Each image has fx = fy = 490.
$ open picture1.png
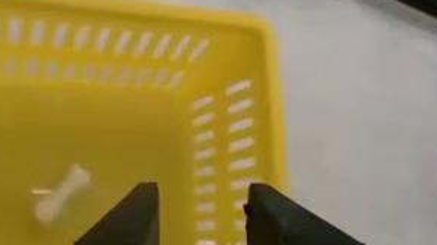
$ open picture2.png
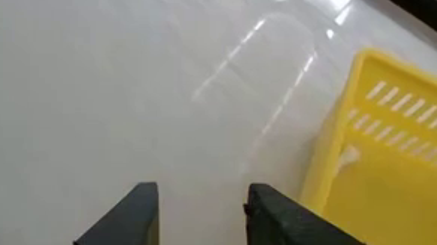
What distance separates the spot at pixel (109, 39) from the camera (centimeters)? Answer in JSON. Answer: {"estimate_cm": 26.8}
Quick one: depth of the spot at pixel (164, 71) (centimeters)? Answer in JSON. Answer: {"estimate_cm": 26.9}
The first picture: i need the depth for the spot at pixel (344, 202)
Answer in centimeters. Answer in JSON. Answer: {"estimate_cm": 23.8}
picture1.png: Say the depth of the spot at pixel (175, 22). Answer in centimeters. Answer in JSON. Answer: {"estimate_cm": 16.0}
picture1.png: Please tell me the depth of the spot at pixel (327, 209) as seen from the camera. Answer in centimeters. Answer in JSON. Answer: {"estimate_cm": 23.3}
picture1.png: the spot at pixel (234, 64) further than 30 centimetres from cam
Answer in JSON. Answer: {"estimate": false}
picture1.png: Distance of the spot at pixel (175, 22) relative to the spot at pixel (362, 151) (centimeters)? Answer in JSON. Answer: {"estimate_cm": 13.1}
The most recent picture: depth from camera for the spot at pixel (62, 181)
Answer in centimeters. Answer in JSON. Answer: {"estimate_cm": 23.0}
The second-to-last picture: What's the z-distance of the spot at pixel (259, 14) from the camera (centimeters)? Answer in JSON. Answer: {"estimate_cm": 24.0}
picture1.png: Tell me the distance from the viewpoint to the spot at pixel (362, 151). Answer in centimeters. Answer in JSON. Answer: {"estimate_cm": 24.8}
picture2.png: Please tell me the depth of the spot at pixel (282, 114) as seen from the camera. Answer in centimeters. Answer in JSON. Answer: {"estimate_cm": 27.8}
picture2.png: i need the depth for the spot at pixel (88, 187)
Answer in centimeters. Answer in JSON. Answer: {"estimate_cm": 23.3}
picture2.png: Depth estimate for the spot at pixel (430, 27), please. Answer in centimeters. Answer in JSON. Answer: {"estimate_cm": 33.3}
